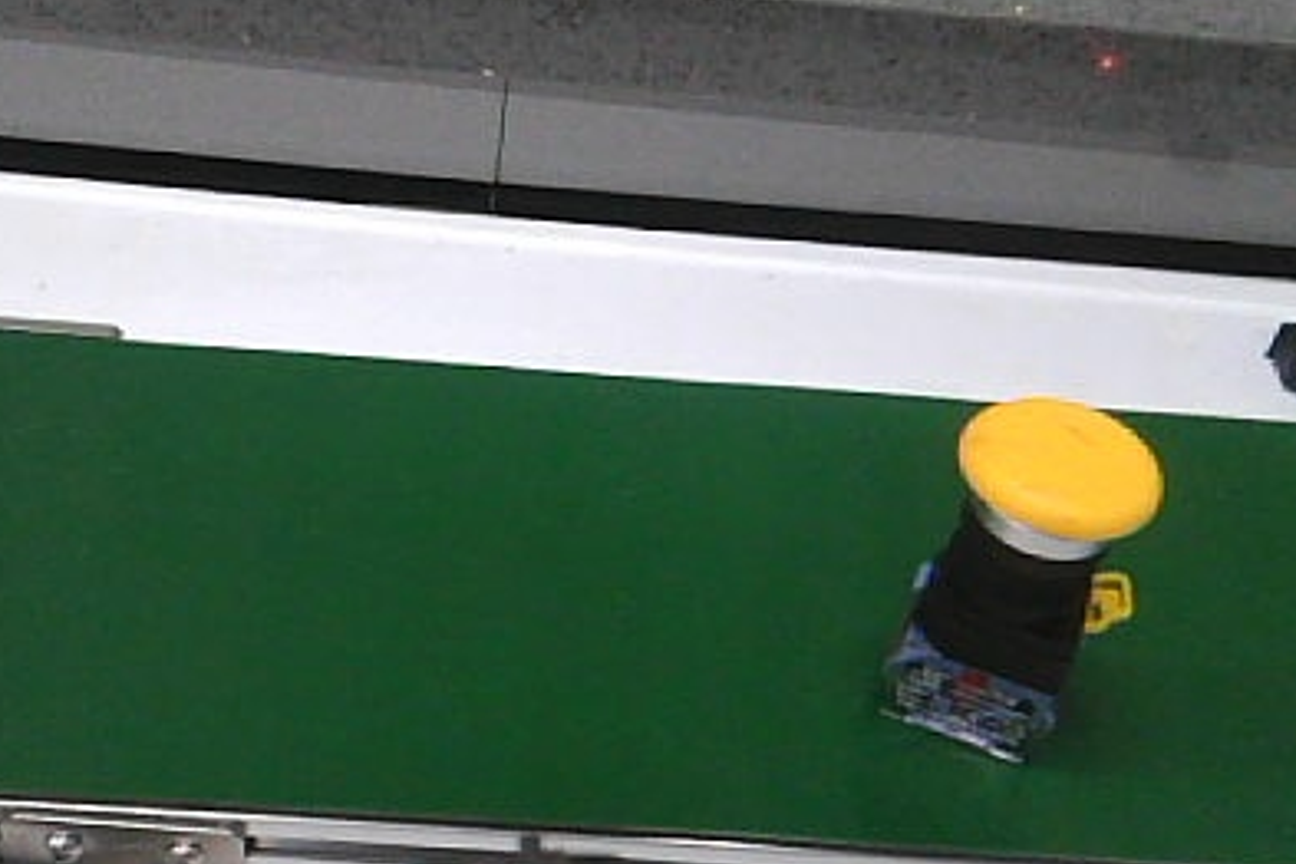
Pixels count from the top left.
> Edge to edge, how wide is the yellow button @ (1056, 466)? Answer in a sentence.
Measured across, the yellow button @ (1056, 466) comes to 3.8 cm.
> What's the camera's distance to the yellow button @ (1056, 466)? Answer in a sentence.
Seen from the camera, the yellow button @ (1056, 466) lies at a depth of 31.9 cm.
